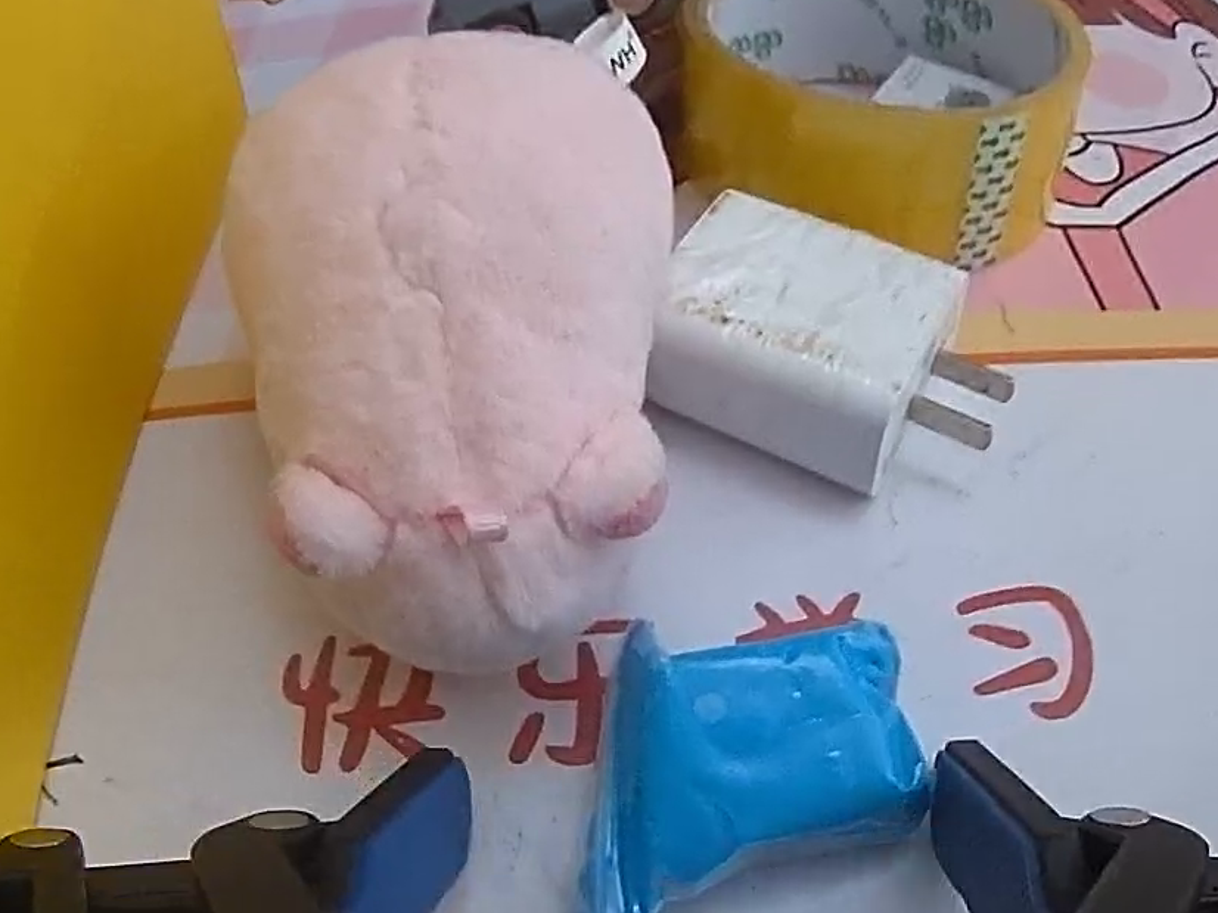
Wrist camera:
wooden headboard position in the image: wooden headboard not visible
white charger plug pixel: (807, 338)
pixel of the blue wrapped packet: (755, 766)
